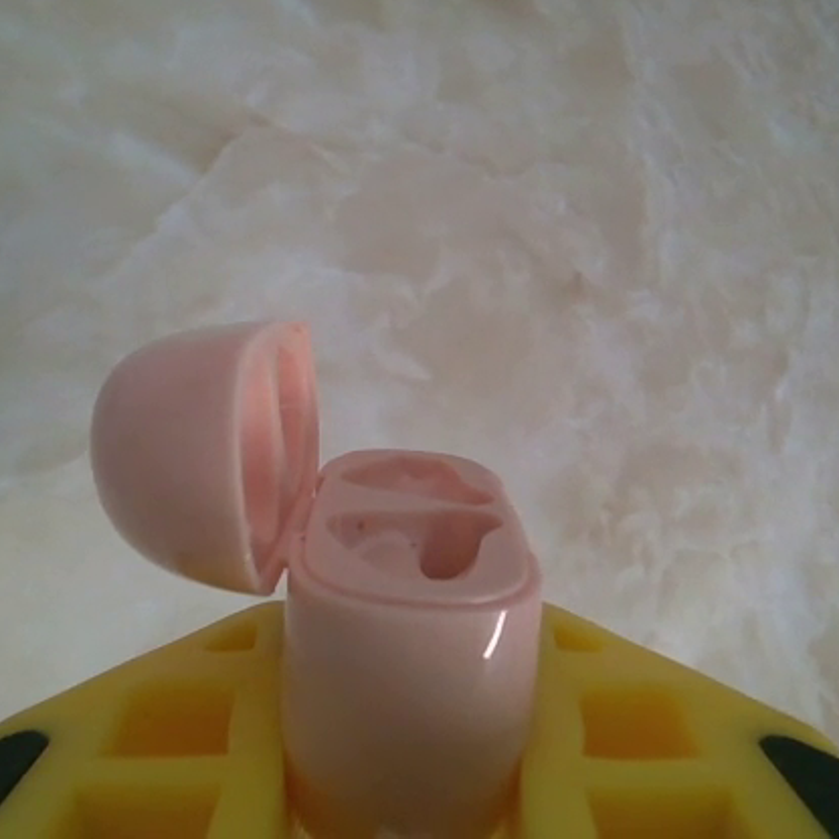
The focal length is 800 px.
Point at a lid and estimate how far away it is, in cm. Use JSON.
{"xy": [203, 455], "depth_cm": 6.3}
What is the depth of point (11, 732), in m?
0.06
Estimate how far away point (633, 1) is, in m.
0.38
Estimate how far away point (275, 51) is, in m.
0.26
